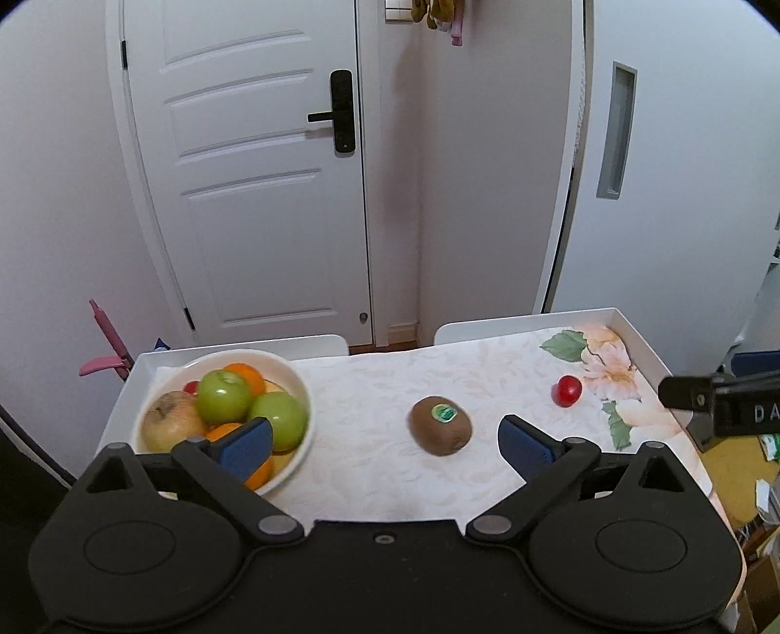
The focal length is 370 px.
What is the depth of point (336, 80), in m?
0.886
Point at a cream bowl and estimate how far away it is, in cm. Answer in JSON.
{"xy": [298, 386], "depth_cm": 37.0}
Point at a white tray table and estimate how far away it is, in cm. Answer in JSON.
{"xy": [639, 342], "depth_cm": 39.9}
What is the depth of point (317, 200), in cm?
114.6
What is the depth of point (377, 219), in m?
1.220
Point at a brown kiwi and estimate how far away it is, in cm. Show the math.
Position in the image: (441, 425)
Opposite edges: (414, 405), (463, 447)
Span in the image = sqrt((463 - 414)**2 + (447 - 405)**2) = 65 px
True span ~ 6.1 cm
Distance = focal length * true span / span in the image = 370 * 6.1 / 65 = 34.7 cm
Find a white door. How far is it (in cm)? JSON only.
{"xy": [263, 171], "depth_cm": 105.3}
